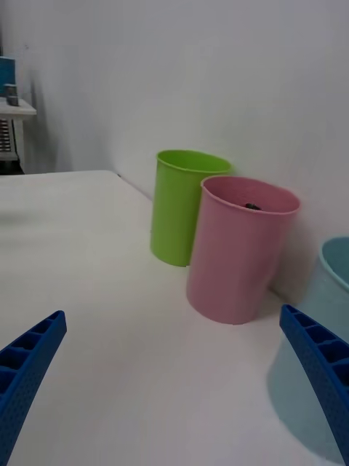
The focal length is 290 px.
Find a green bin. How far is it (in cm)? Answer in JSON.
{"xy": [177, 194], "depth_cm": 56.1}
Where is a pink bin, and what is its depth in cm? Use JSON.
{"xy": [233, 258], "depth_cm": 44.1}
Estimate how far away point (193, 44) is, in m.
0.674
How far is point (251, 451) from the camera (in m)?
0.330
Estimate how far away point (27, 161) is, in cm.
274.7
